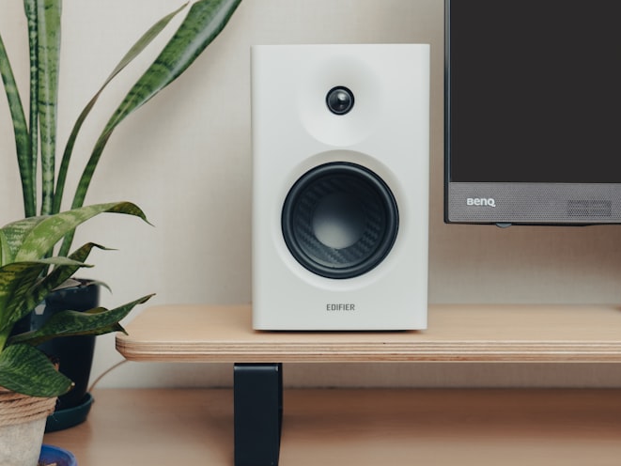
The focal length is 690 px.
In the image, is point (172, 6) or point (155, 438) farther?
point (172, 6)

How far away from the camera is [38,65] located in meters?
0.78

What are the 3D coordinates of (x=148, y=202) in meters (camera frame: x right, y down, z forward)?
(-0.22, -0.04, 0.94)

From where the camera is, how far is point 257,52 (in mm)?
658

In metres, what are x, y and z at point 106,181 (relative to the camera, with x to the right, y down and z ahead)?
(-0.28, -0.07, 0.94)

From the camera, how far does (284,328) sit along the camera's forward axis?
2.20ft

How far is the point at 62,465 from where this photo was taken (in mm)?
618

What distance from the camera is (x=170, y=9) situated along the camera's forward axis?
3.05 ft

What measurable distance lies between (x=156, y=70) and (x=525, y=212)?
0.46 m

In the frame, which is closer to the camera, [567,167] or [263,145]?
[263,145]

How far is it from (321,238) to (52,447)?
33 centimetres

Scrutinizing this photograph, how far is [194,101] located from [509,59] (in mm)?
414

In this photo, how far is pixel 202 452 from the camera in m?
0.70

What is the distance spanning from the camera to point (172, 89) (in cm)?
94

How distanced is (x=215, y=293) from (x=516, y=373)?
429 millimetres

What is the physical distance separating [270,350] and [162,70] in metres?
0.37

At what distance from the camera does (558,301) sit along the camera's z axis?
38.3 inches

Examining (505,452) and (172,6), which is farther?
(172,6)

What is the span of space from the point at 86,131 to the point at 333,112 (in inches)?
16.5

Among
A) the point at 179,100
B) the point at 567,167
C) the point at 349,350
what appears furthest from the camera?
the point at 179,100

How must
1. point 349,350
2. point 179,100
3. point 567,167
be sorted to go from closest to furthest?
point 349,350
point 567,167
point 179,100

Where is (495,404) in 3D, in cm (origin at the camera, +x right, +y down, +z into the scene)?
(23, 22, 89)

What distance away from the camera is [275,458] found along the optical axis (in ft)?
2.13
